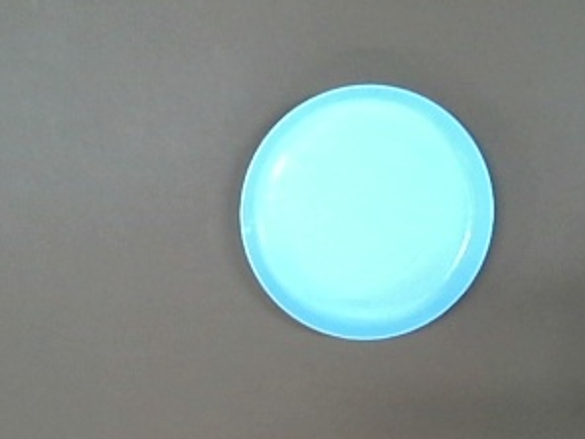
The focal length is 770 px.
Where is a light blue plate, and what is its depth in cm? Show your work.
Position in the image: (366, 198)
Endpoints: (367, 86), (367, 339)
Apparent span = 339 - 86 = 253 px
Real span ≈ 18.5 cm
Depth = focal length · real span / apparent span = 770 · 18.5 / 253 = 56.3 cm
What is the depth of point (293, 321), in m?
0.60
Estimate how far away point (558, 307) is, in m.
0.59
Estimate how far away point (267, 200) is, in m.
0.57
